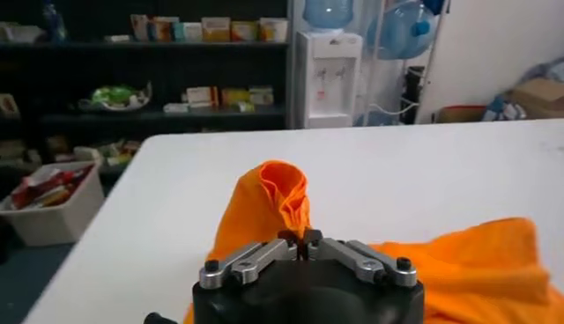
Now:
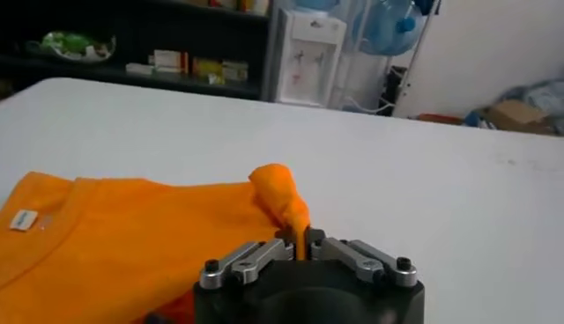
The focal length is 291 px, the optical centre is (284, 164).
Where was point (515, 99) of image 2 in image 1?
[538, 77]
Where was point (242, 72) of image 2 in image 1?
[268, 96]
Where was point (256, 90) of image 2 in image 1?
[282, 111]
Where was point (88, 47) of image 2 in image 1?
[131, 97]
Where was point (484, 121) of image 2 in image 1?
[510, 105]
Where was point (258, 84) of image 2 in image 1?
[284, 105]
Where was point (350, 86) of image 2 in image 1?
[372, 92]
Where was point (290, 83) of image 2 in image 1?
[316, 99]
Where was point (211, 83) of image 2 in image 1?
[242, 110]
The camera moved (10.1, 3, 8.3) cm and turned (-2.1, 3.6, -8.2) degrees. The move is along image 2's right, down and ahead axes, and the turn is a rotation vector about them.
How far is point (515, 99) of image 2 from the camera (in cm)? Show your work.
Match in image 1: (538, 77)
Lens distortion: small
With the camera's turn undone = (538, 77) rotated by (2.1, -3.6, 8.2) degrees = (519, 105)
Shift in y = 105 - 99 = 6 px, too small to triangulate
Depth ≈ 211.7 cm
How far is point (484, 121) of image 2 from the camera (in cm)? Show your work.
Match in image 1: (510, 105)
Lens distortion: small
With the camera's turn undone = (510, 105) rotated by (2.1, -3.6, 8.2) degrees = (490, 127)
Shift in x = 490 - 484 = 6 px, too small to triangulate
Depth ≈ 196.0 cm
